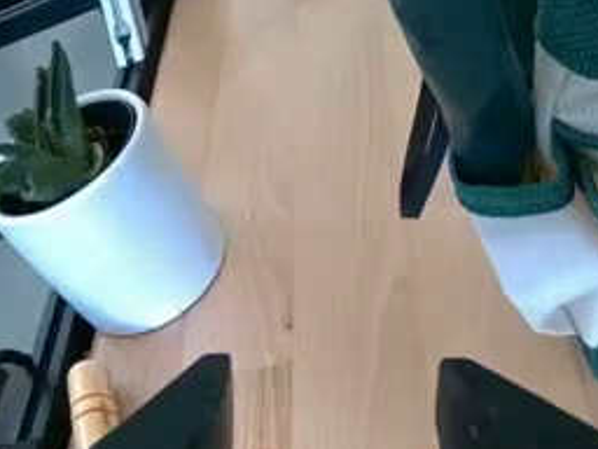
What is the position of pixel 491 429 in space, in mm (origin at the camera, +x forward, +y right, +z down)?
(86, 22, 23)

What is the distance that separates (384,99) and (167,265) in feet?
0.44

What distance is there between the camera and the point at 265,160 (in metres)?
0.36

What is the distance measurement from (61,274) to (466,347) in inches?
5.98

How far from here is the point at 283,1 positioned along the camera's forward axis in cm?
46.9

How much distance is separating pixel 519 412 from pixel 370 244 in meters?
0.21

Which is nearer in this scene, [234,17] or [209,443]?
[209,443]

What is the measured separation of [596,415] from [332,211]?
0.455 ft

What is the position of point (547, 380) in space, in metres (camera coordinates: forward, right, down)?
(0.232, 0.076, 0.048)

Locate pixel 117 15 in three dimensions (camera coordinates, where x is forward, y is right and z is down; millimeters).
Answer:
(491, -117, -134)

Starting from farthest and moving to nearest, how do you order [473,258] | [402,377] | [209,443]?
[473,258] > [402,377] > [209,443]

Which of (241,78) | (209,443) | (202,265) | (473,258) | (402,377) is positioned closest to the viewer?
(209,443)

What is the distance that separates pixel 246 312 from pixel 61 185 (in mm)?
85

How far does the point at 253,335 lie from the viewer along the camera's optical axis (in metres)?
0.29

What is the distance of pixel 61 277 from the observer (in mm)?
289

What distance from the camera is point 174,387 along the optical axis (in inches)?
3.59

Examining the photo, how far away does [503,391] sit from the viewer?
9.2 centimetres

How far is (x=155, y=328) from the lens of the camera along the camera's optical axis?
312 millimetres

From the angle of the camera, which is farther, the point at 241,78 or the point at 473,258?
the point at 241,78

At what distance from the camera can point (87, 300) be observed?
0.980 ft

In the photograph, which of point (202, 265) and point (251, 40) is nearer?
point (202, 265)

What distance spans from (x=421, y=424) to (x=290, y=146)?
16.7 cm

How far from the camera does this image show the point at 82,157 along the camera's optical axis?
282 mm
